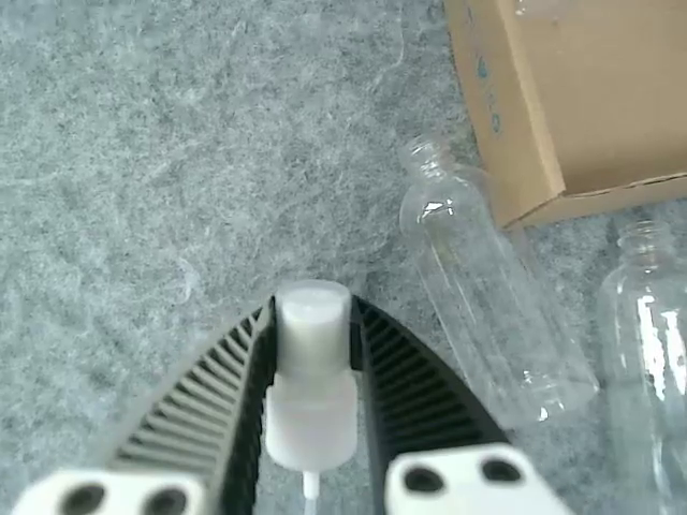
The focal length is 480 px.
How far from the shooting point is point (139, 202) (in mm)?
217

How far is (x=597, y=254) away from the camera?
208 millimetres

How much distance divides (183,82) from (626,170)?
20.8 centimetres

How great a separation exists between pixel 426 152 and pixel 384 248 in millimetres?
49

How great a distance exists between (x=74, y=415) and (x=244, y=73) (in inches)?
6.61

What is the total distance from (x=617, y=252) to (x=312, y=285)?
145 mm

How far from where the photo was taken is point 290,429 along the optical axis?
0.13m

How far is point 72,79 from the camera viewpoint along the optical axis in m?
0.23

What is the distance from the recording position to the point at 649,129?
0.22 m

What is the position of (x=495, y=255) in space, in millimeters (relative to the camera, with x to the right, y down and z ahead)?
(66, -2, 208)

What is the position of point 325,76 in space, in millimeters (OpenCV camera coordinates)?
(-8, -87, 231)

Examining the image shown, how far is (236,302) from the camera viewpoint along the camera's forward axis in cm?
20.6

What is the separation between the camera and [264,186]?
0.22 metres

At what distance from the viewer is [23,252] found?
213mm

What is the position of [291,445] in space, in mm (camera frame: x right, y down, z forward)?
(-14, 52, 136)

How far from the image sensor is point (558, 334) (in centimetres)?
20.0

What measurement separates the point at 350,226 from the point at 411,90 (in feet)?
0.24

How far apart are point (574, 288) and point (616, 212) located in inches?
1.55
